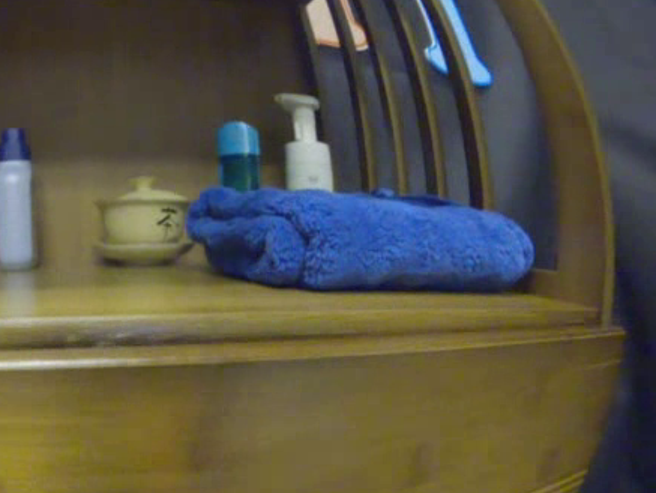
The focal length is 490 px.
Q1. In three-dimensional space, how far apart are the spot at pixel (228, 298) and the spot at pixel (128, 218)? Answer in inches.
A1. About 8.6 inches, straight-line.

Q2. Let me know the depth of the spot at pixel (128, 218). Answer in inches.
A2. The camera is 14.3 inches from the spot at pixel (128, 218).

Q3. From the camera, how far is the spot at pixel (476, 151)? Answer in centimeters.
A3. I'd say 34.3 centimeters.

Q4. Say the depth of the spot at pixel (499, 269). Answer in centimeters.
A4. I'd estimate 26.6 centimeters.

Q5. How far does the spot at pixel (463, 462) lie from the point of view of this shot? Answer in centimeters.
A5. I'd say 17.4 centimeters.

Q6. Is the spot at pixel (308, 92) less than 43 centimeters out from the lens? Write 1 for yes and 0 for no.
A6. 0

